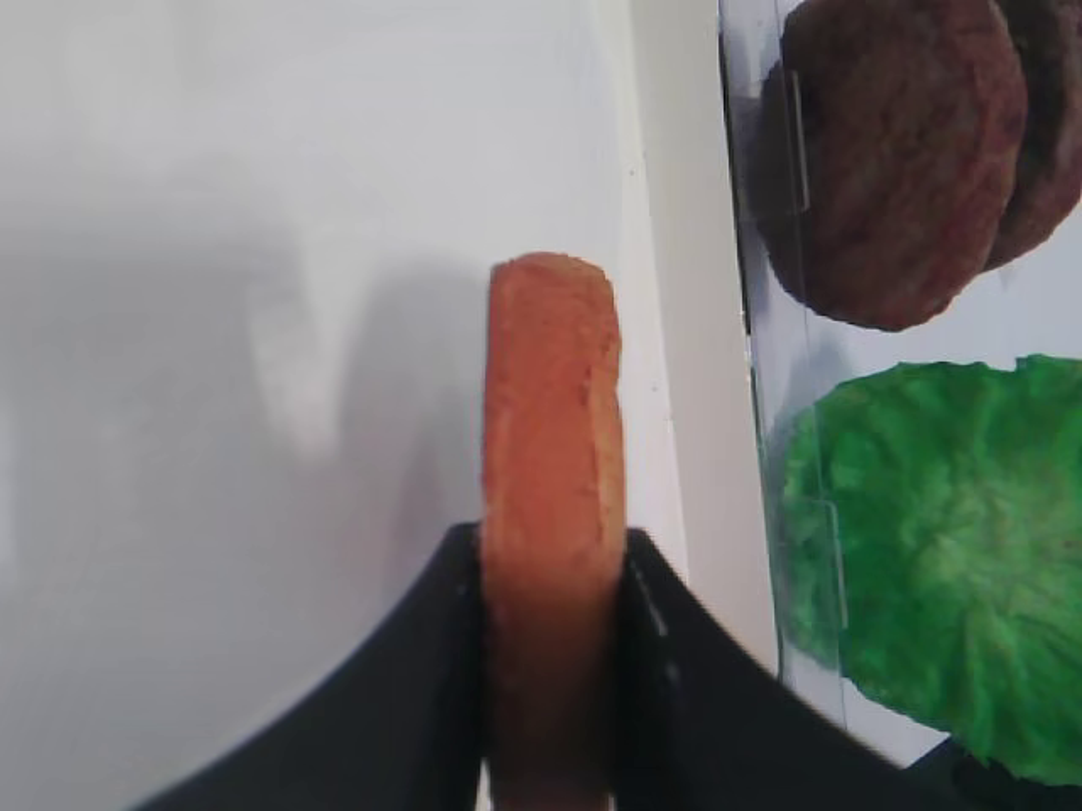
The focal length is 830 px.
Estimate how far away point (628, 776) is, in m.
0.095
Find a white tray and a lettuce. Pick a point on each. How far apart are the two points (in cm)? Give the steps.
White tray: at (264, 198), depth ≈ 17.4 cm
Lettuce: at (944, 465), depth ≈ 24.1 cm
Offset across the image ≈ 18.5 cm
Depth offset = 24.1 - 17.4 = 6.7 cm
Total distance = √(offset across the image² + depth offset²) = √(18.5² + 6.7²) = 19.7 cm
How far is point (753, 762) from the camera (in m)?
0.064
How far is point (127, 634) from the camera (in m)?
0.161
